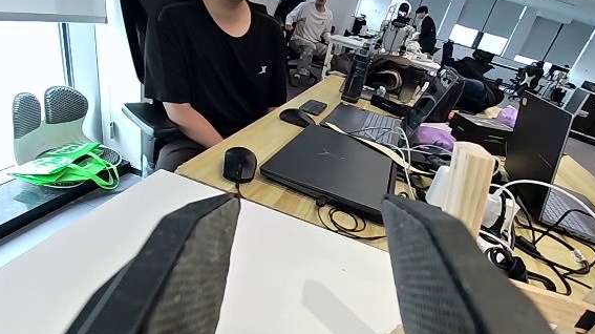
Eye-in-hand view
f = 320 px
(1) narrower than 3 cm, the mouse near (240, 164)? (yes/no)
Solution: no
